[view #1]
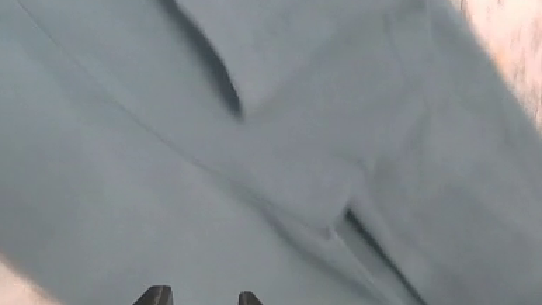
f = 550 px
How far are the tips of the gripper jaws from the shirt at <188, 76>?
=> 13.3 cm
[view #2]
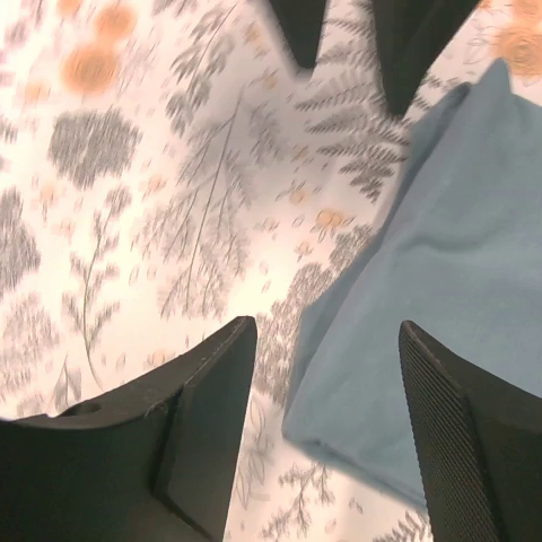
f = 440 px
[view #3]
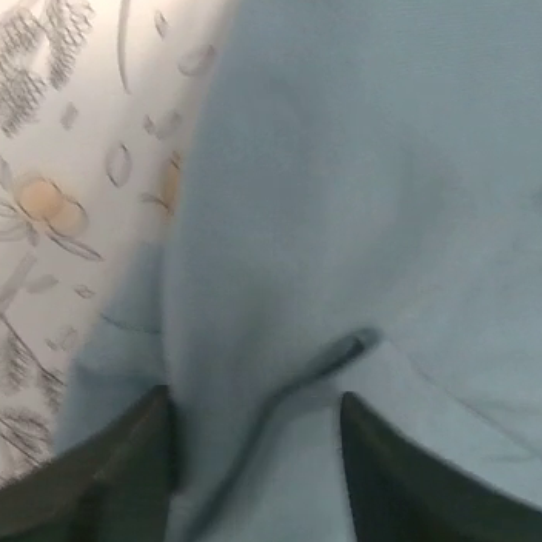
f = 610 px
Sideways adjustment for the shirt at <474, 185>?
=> 5.4 cm right
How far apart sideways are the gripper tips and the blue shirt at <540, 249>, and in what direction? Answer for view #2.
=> 13.4 cm right
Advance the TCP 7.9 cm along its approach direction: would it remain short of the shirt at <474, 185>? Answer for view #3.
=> no
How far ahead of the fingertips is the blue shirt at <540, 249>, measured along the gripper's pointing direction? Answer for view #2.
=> 10.8 cm
